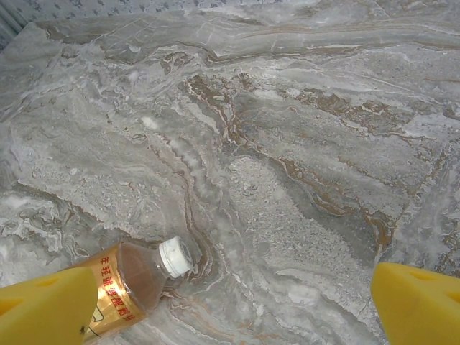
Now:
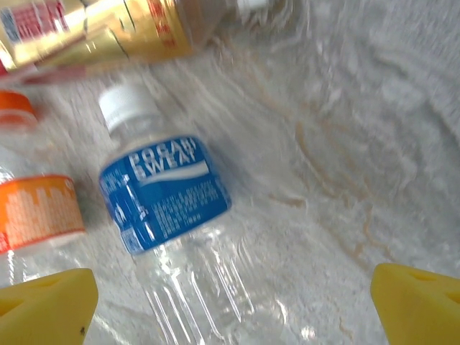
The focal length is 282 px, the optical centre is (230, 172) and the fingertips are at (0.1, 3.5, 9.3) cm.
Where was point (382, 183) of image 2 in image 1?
out of view
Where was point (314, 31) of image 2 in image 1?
[231, 269]
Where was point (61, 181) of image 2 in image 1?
out of view
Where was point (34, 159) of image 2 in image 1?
out of view
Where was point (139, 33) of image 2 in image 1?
[107, 319]
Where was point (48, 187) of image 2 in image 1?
out of view
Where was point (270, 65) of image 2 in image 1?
[208, 302]
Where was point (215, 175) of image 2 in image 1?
out of view
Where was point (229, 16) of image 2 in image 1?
[169, 279]
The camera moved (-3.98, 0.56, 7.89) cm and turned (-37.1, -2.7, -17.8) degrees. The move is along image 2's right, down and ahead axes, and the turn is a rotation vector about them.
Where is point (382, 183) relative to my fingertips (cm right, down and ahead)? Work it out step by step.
Match in image 1: out of view, so can't triangulate
Depth by eye: about 16.8 cm
Right of the camera = (x - centre x) * depth / focal length = (382 - 230) * 16.8 / 282 = 9.1 cm
Down from the camera = (y - centre y) * depth / focal length = (183 - 172) * 16.8 / 282 = 0.7 cm
Offset = (right, down, depth) - fingertips = (9.1, 0.7, 16.8) - (0.1, 3.5, 9.3) = (9.0, -2.8, 7.5) cm
Between the fingers? no
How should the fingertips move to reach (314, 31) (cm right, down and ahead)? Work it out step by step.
Match in image 1: (231, 269)
Lens distortion: small
With the camera's turn undone = (231, 269) rotated by (37.1, 2.7, 17.8) degrees = (244, 81)
Parallax in x = 244 - 314 = -70 px
Pixels from centre = 244 - 230 = 14 px
Depth = (focal length * move right - pixels from centre * move ahead) / parallax = (282 * (-3.98) - 14 * 7.89) / (-70) = (-1122.36 - 110.46) / (-70) = -1232.82 / (-70) = 17.6 cm
Right of the camera = (x - centre x) * depth / focal length = (314 - 230) * 17.6 / 282 = 5.2 cm
Down from the camera = (y - centre y) * depth / focal length = (31 - 172) * 17.6 / 282 = -8.8 cm
Offset = (right, down, depth) - fingertips = (5.2, -8.8, 17.6) - (0.1, 3.5, 9.3) = (5.1, -12.3, 8.3) cm
Between the fingers? no
